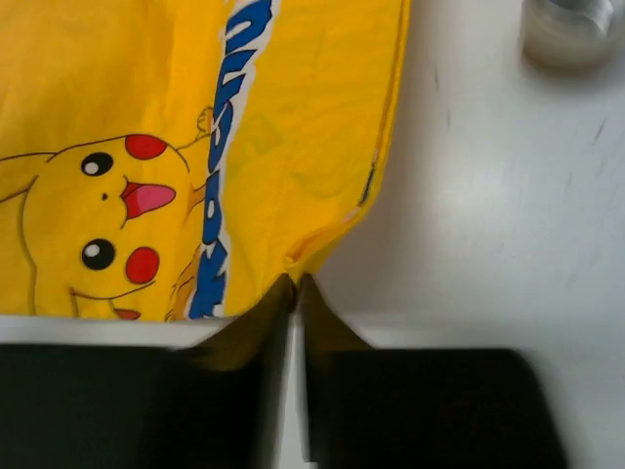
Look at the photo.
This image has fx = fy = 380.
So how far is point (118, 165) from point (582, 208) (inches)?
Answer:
Best guess: 14.0 inches.
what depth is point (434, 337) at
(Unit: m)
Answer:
About 0.305 meters from the camera.
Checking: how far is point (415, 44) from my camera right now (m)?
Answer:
0.319 meters or so.
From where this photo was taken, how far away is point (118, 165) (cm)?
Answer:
30.6 centimeters or so.
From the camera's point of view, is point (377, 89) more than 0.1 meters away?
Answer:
yes
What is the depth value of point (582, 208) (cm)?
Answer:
Depth: 27.3 centimeters.
